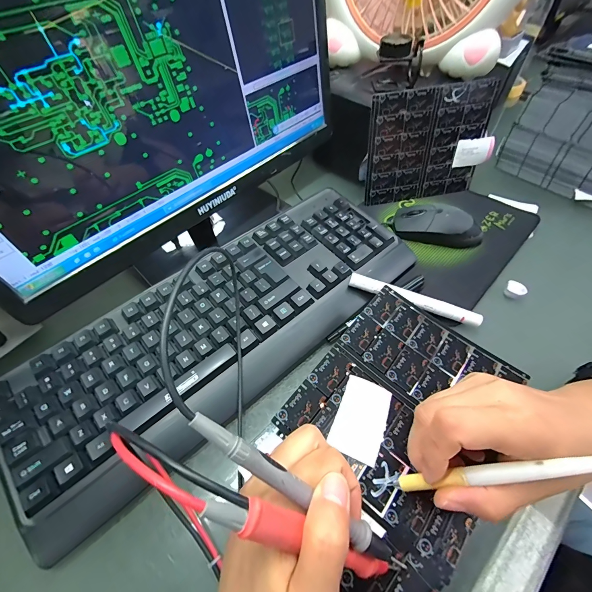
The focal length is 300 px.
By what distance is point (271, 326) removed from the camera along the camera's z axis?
0.31m

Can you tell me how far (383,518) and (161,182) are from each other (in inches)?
13.53

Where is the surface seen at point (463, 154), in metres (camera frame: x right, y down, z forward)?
(0.242, -0.204, 0.439)

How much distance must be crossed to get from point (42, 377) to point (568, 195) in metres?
0.71

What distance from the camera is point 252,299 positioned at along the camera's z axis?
12.59 inches

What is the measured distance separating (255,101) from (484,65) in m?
0.33

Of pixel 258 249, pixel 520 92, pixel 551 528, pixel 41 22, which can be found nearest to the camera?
pixel 41 22

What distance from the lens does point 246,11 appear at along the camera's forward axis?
0.964 feet

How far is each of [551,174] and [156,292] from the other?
0.59 metres

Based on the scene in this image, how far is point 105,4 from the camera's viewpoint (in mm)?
222

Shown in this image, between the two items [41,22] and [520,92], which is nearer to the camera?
[41,22]

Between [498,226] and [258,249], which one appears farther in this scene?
[498,226]

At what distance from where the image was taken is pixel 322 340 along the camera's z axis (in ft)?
1.06

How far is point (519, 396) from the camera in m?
0.18

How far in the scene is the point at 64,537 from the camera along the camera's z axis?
233mm

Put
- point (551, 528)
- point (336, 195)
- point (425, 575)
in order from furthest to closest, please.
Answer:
point (336, 195) → point (551, 528) → point (425, 575)

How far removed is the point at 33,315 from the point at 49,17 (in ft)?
0.75

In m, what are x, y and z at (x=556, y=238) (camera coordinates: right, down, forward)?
(0.361, -0.080, 0.422)

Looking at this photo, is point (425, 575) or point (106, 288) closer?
point (425, 575)

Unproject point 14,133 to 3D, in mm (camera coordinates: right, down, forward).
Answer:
(-201, -117, 218)

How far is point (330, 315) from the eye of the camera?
330mm

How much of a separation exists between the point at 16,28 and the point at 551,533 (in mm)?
509

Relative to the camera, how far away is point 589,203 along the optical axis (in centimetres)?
45.2
